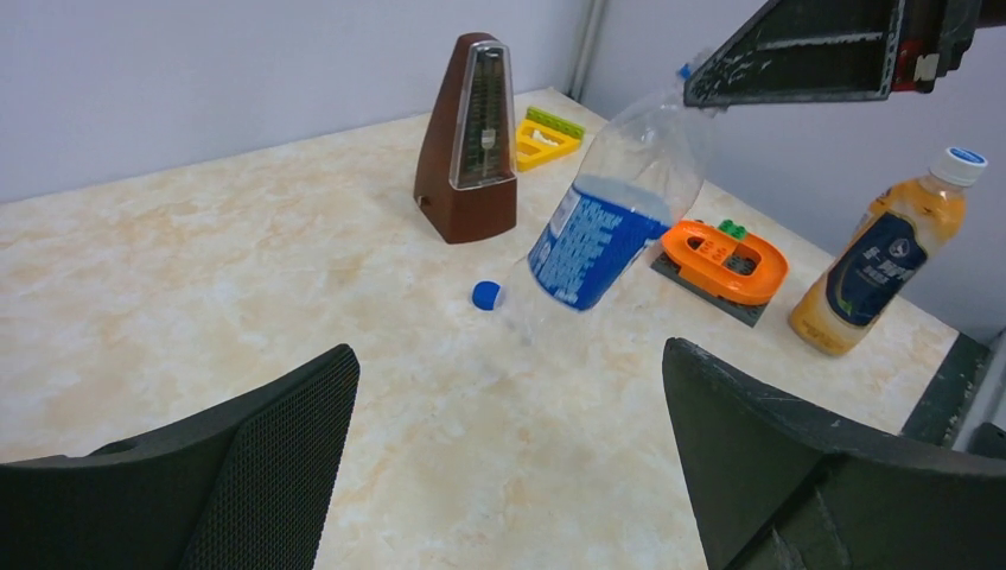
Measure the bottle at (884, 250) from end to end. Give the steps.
Actual size ~ 21.7 cm
Edges: (806, 340), (972, 152)
Size in pixels = sqrt((972 - 806)**2 + (340 - 152)**2) = 251 px
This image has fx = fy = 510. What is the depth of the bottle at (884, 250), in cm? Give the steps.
Distance = focal length * actual size / size in pixels = 510 * 21.7 / 251 = 44.1 cm
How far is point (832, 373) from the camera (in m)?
0.515
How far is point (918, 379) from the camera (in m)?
0.530
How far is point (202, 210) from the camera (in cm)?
54.0
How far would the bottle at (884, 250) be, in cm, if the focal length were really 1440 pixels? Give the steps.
Distance = focal length * actual size / size in pixels = 1440 * 21.7 / 251 = 124.5 cm
